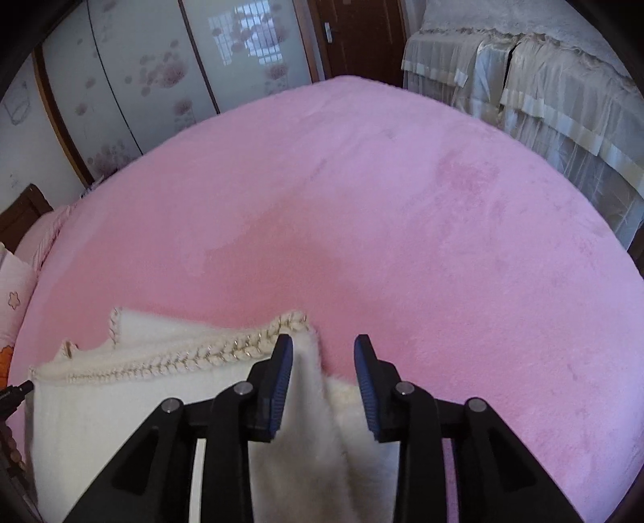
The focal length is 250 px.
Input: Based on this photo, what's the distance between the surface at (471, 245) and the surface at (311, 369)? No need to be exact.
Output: It's about 16 centimetres.
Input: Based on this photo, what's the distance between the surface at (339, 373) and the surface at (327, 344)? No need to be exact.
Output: It's about 2 centimetres.
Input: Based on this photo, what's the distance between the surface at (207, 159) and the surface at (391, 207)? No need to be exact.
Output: It's about 44 centimetres.
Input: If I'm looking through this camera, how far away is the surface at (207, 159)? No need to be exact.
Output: It's roughly 46 centimetres from the lens.
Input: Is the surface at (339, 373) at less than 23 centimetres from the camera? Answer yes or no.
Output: yes
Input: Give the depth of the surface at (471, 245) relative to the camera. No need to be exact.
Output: 18 centimetres or so.
